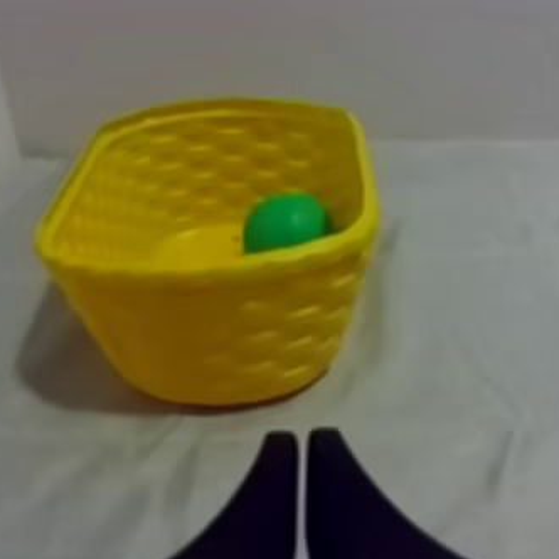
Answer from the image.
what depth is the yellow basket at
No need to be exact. about 32 cm
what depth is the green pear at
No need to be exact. about 44 cm
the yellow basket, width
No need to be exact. about 18 cm
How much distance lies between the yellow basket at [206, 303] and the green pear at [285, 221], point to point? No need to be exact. about 14 cm
